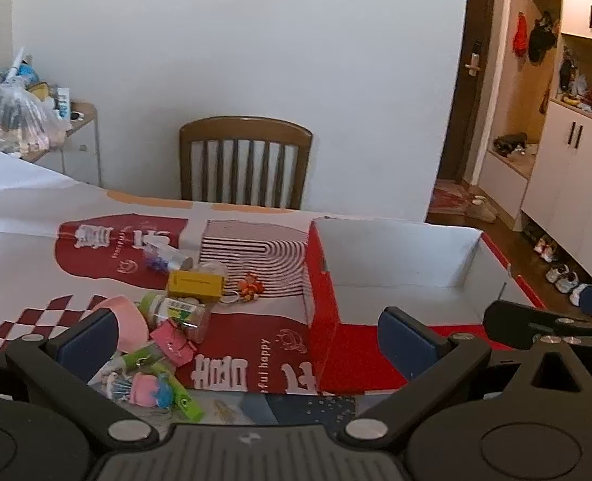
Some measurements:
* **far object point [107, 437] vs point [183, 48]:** Point [183, 48].
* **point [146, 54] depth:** 1.178 m.
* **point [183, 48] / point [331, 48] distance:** 0.496 m.
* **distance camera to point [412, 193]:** 1.540 m.
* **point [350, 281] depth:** 0.608 m.
